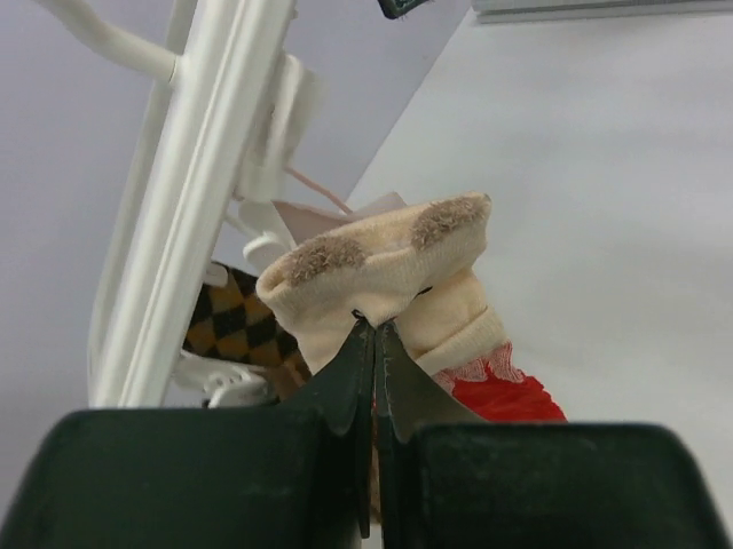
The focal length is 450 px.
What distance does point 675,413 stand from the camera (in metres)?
0.383

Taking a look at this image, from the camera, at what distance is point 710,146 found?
17.96 inches

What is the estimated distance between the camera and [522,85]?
0.629m

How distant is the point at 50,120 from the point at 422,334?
478 millimetres

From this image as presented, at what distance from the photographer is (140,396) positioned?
164 mm

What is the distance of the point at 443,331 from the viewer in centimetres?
15.0

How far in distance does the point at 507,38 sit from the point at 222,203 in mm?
685

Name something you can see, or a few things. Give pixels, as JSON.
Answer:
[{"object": "red sock", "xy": [498, 395]}, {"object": "brown checked sock", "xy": [229, 323]}]

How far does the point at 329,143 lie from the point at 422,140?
145 mm

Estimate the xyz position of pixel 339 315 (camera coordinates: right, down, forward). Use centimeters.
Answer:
(-1.0, 1.3, 14.1)

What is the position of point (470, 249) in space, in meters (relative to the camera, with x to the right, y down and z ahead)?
(0.030, -0.008, 0.137)

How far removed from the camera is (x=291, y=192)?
25.75 inches

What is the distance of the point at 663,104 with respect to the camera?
50.2cm

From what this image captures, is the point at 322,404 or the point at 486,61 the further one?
the point at 486,61

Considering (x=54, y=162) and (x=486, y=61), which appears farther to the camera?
(x=486, y=61)

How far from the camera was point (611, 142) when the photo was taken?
0.519 meters

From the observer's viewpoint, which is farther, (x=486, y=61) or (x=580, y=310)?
(x=486, y=61)

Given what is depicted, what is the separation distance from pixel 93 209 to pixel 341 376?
50.7 cm
